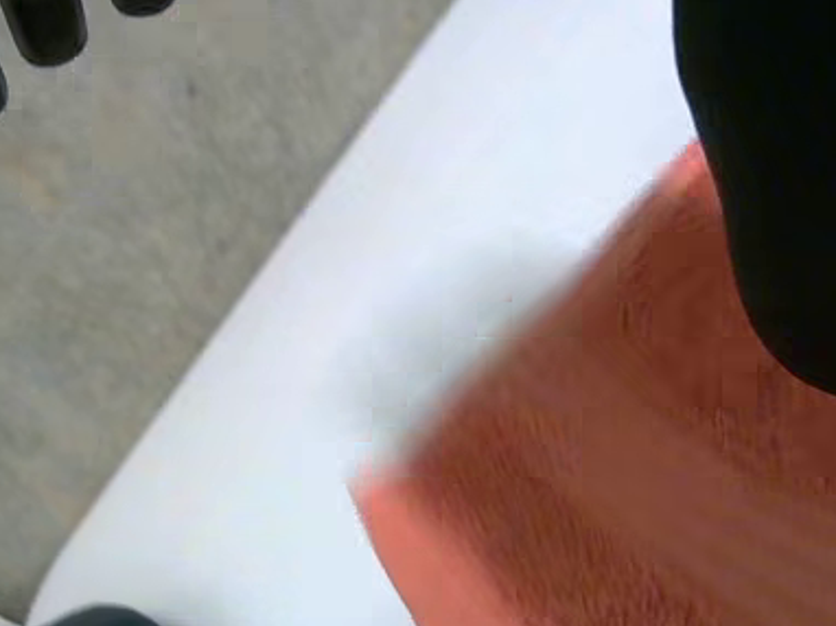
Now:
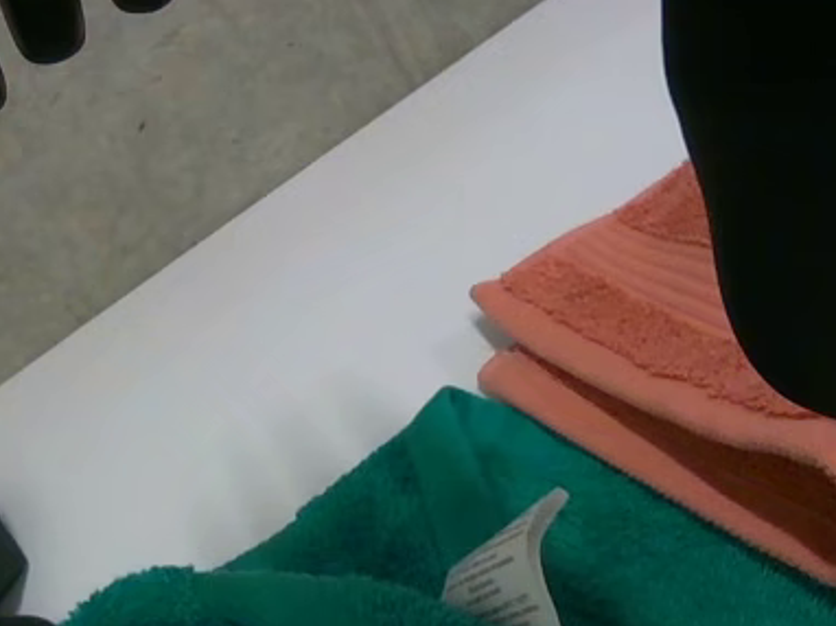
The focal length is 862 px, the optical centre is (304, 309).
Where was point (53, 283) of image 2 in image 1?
[155, 310]
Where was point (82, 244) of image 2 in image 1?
[172, 254]
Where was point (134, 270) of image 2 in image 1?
[241, 264]
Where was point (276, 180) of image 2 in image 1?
[373, 101]
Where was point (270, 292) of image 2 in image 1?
[429, 246]
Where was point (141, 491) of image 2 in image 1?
[365, 583]
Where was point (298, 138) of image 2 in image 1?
[383, 41]
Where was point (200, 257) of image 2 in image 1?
[314, 224]
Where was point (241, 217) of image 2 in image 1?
[346, 160]
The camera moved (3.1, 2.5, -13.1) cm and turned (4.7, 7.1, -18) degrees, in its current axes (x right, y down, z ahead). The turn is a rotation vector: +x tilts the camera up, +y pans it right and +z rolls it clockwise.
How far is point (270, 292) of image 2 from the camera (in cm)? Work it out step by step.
In image 1: (429, 246)
Lens distortion: small
Corrected for the turn = (429, 246) rotated by (-4.7, -7.1, 18) degrees = (325, 341)
Parallax in x = 325 − 270 = 55 px
Pixels from centre = 325 − 304 = 21 px
Depth = (focal length × move right − pixels from centre × move ahead) ÷ parallax = (862 × 3.1 − 21 × (-13.1)) ÷ 55 = (2672.2 − (-275.1)) ÷ 55 = 2947.3 ÷ 55 = 53.6 cm
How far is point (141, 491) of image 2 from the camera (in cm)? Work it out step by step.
In image 1: (365, 583)
Lens distortion: small
Corrected for the turn = (365, 583) rotated by (-4.7, -7.1, 18) degrees = (158, 652)
Parallax in y = 652 − 491 = 161 px
Pixels from centre = 652 − 309 = 343 px
Depth = (focal length × move down − pixels from centre × move ahead) ÷ parallax = (862 × 2.5 − 343 × (-13.1)) ÷ 161 = (2155 − (-4493.3)) ÷ 161 = 6648.3 ÷ 161 = 41.3 cm
